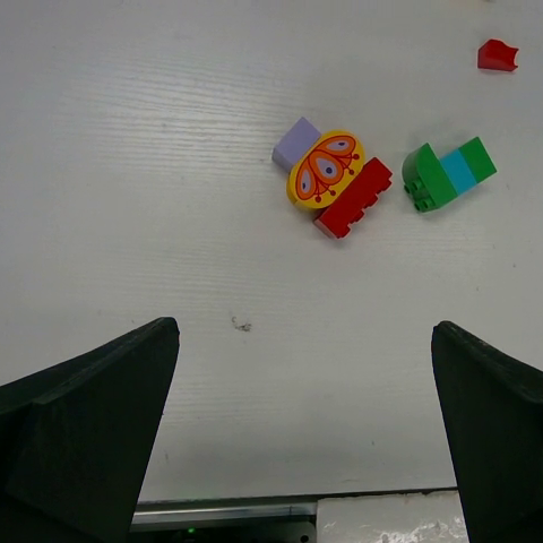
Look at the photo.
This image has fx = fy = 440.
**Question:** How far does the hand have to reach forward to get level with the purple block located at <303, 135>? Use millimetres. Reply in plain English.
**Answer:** The purple block located at <303, 135>: 196 mm.

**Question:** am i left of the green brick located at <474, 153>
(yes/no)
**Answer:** yes

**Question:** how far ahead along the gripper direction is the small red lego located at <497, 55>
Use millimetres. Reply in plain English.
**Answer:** Around 284 mm forward.

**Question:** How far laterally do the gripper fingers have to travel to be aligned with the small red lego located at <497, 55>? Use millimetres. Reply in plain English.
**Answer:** Estimate: 149 mm to the right.

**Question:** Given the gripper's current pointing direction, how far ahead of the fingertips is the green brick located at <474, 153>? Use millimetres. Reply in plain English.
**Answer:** 205 mm from the fingertips.

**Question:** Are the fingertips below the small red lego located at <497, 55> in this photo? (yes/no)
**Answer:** Yes.

